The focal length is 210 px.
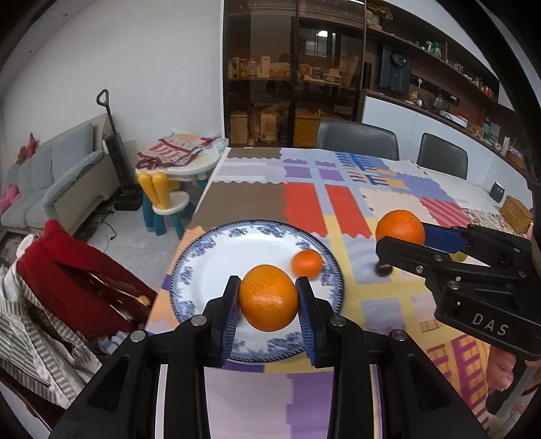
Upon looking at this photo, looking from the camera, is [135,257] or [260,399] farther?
[135,257]

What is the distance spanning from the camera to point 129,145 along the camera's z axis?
1.45 m

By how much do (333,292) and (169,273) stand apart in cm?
21.3

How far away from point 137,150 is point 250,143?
3.519 ft

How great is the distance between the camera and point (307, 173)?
0.51 meters

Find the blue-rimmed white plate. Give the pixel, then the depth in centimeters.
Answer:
(216, 267), 26.9 centimeters

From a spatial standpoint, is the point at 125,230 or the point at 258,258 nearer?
the point at 258,258

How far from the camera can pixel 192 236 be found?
0.32 m

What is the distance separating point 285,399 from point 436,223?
0.47 meters

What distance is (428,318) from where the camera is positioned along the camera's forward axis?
8.09 inches

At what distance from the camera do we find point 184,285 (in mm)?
234

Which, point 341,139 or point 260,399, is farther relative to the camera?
point 341,139

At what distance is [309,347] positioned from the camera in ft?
0.25

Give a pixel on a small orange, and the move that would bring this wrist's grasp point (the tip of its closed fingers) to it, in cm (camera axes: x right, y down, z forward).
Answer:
[307,263], offset (4.7, 0.6, 11.3)

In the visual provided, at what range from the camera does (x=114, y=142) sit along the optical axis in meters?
1.22

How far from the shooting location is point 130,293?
0.27m

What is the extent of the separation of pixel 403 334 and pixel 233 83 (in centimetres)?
137.3

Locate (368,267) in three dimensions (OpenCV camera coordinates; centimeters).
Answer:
(14.9, 5.6, 28.0)

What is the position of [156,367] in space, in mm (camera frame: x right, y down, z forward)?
(-46, 56, 62)
